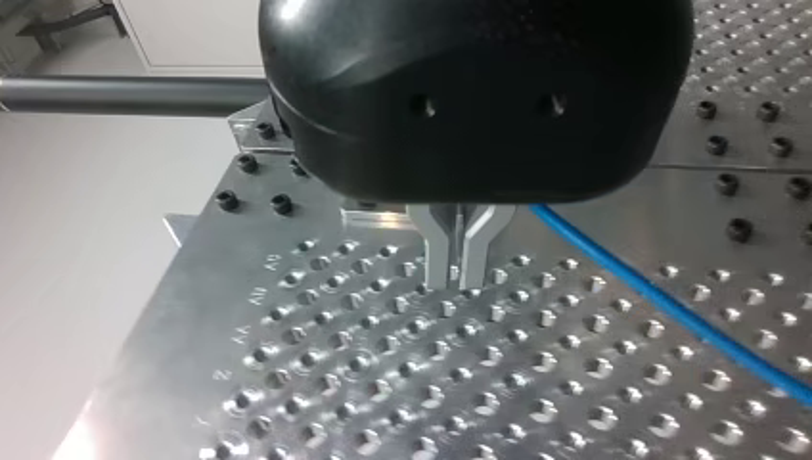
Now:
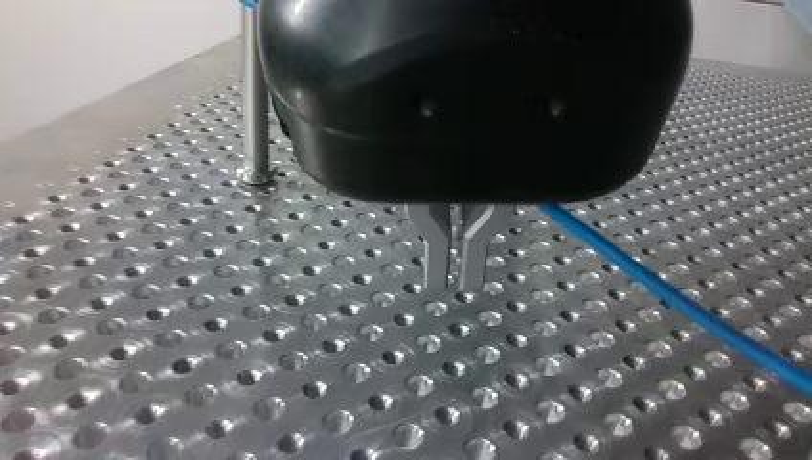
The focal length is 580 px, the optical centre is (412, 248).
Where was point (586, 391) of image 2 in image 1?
[735, 35]
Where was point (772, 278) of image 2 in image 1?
out of view
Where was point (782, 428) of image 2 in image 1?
out of view
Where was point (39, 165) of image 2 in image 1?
out of view
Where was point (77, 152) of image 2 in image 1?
out of view
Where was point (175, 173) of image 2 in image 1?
out of view
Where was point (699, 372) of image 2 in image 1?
[796, 20]
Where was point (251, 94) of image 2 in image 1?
out of view
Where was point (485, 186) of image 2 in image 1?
on the gripper
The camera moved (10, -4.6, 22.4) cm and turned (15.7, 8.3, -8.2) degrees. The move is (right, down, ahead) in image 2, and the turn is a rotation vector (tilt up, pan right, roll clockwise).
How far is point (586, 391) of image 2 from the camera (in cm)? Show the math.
In image 1: (735, 35)
Lens distortion: small
With the camera's turn undone = (735, 35) rotated by (-15.7, -8.3, 8.2) degrees = (633, 247)
Parallax in y = 247 - 391 = -144 px
Pixels from centre = 247 - 248 = -1 px
Depth = (focal length × move down - pixels from centre × move ahead) / parallax = (580 × (-4.6) - (-1) × 22.4) / (-144) = (-2668 - (-22.4)) / (-144) = -2645.6 / (-144) = 18.4 cm
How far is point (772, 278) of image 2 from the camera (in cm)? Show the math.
In image 1: out of view, so can't triangulate
Depth ≈ 25.7 cm
